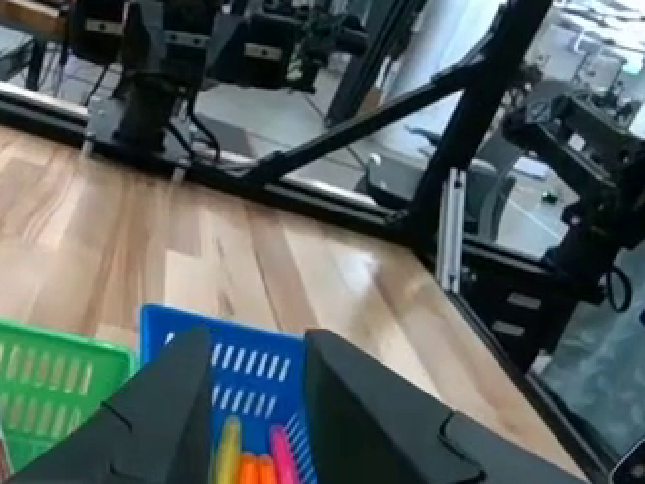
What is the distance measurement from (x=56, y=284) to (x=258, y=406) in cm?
18.8

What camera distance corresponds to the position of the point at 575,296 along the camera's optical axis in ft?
3.002

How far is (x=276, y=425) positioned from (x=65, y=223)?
0.300 metres

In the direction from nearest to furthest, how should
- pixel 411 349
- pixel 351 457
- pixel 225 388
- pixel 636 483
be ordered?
pixel 351 457, pixel 225 388, pixel 636 483, pixel 411 349

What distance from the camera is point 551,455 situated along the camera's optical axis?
50.9 centimetres

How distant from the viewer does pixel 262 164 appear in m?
0.803

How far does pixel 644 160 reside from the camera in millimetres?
905

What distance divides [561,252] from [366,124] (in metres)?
0.347

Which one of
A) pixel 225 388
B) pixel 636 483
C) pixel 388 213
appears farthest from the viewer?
pixel 388 213

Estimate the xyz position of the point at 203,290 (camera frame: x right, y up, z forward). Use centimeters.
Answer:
(-10.1, -4.1, 52.9)

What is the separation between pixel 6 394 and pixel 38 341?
31mm

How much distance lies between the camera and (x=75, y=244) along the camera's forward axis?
1.677 ft

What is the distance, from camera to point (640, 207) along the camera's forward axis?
892 mm

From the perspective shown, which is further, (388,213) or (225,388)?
(388,213)

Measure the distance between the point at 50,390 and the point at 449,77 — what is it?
0.614m

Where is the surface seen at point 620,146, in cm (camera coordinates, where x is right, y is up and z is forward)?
(40.9, 13.3, 97.5)

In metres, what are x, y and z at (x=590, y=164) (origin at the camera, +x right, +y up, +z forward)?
(0.382, 0.113, 1.005)

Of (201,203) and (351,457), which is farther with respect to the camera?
(201,203)

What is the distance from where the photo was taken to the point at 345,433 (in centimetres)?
8.5

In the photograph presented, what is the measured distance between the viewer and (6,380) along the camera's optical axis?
0.931ft

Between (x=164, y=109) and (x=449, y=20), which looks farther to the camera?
(x=449, y=20)

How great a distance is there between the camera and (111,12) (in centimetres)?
51.5

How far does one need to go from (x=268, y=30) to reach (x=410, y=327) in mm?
303
